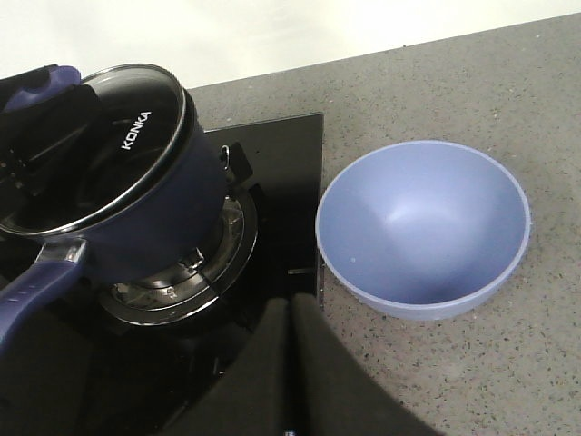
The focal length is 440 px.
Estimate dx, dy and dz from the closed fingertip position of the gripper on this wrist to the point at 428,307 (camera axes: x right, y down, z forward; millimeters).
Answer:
(84, 30, 162)

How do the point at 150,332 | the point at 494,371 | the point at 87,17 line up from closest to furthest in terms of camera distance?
the point at 494,371, the point at 150,332, the point at 87,17

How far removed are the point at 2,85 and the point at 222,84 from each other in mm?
332

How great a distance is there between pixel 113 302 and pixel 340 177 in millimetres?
248

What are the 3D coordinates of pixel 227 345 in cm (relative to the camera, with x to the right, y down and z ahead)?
(-5.6, 11.6, 37.6)

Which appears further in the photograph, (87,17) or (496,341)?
(87,17)

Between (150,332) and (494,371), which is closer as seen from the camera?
(494,371)

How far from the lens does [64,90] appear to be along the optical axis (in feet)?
1.059

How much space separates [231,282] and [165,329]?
7.2 cm

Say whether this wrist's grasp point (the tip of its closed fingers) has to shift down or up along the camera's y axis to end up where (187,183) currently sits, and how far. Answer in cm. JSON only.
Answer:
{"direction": "up", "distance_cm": 5.0}

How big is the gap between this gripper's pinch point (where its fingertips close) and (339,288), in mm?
275

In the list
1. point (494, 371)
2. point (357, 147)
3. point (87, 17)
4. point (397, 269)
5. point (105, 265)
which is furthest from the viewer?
point (87, 17)

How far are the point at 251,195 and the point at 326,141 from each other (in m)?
0.107

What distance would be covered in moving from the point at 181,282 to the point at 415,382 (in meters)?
0.220

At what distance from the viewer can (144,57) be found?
0.592m

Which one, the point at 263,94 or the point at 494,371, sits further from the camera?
the point at 263,94

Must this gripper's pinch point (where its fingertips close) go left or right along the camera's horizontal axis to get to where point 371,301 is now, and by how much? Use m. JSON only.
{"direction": "right", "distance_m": 0.051}

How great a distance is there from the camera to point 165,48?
580 millimetres

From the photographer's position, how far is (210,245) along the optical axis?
16.29 inches

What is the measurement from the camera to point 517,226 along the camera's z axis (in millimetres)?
306

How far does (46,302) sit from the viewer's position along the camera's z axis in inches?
11.15

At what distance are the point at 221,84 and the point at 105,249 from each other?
36.1 centimetres

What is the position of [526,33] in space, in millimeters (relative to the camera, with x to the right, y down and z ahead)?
(268, -202, 516)

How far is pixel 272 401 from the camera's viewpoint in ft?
0.227

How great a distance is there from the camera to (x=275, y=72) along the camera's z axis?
0.604 meters

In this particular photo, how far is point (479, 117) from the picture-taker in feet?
1.508

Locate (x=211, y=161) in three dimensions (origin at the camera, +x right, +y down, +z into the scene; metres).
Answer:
(-0.068, -0.039, 0.371)
